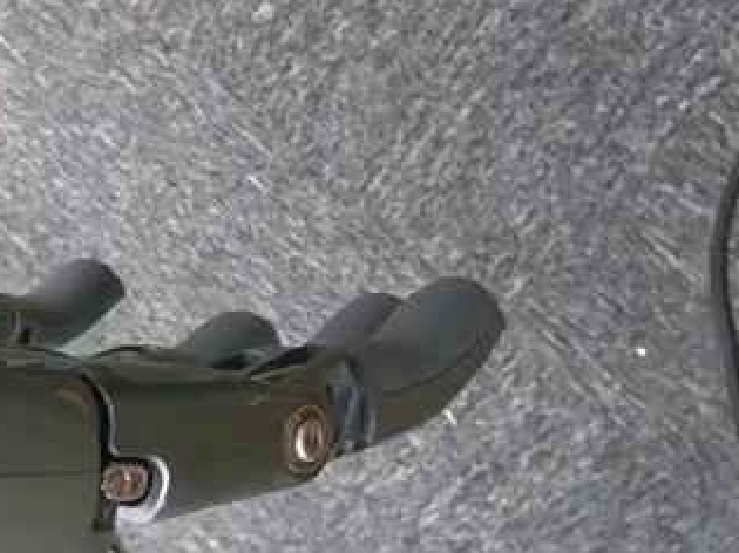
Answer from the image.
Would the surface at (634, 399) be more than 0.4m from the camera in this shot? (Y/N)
Y.
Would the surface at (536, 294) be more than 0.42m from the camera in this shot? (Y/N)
Y.
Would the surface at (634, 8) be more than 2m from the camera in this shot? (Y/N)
N.
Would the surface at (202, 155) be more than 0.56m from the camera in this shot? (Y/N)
Y.
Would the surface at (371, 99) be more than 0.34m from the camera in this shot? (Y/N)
Y.
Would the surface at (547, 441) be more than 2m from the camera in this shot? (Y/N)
N.
